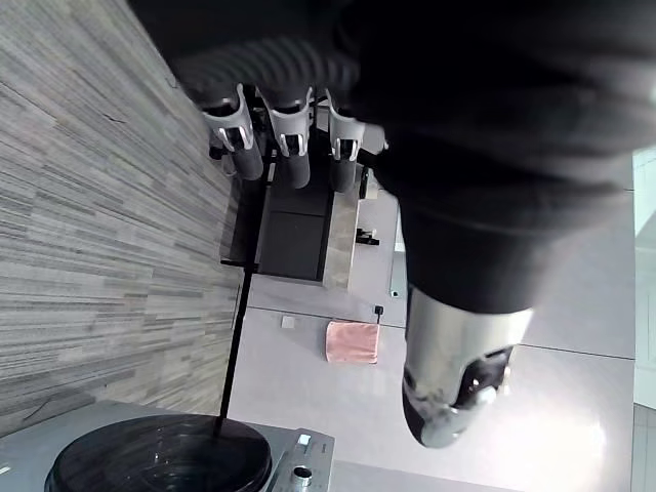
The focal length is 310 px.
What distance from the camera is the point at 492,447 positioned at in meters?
1.913

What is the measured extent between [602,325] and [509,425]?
90.4 centimetres

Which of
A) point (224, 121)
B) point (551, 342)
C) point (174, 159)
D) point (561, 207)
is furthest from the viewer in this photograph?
point (551, 342)

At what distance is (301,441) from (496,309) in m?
1.009

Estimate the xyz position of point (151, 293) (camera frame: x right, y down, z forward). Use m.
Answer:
(-0.712, 0.144, 1.203)

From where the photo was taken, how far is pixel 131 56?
100.3 centimetres

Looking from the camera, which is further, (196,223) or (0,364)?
(196,223)

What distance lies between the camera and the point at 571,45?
39 mm

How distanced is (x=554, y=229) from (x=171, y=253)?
4.766 ft

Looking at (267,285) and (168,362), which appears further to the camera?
(267,285)

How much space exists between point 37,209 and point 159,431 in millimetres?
636

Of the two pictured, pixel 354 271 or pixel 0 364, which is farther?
pixel 354 271

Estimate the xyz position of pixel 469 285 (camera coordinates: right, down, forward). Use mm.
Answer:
(34, 7, 78)

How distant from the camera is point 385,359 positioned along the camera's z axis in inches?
79.02

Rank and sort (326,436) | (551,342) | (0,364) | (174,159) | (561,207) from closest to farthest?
(561,207), (0,364), (326,436), (174,159), (551,342)

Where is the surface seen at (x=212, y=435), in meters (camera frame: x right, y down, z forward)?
(-0.325, 0.476, 0.827)

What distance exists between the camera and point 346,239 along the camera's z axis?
167.6 centimetres

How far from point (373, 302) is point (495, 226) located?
2.052 m

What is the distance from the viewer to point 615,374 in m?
1.940

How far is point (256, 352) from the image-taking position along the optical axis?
2066 millimetres

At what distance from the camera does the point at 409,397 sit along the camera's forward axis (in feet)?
0.390

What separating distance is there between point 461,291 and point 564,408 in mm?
2497

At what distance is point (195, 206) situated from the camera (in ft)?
4.785
